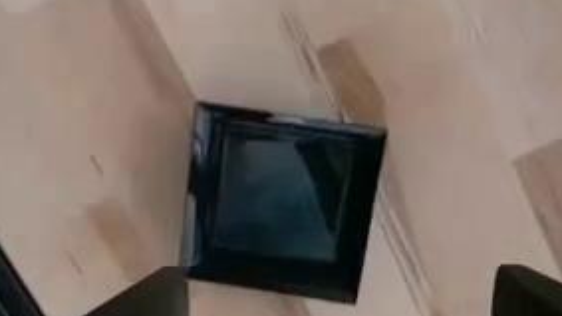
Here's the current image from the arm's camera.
- Determine whether the square glossy black mini plate is narrower than 1 inch. Reply YES or NO.
- NO
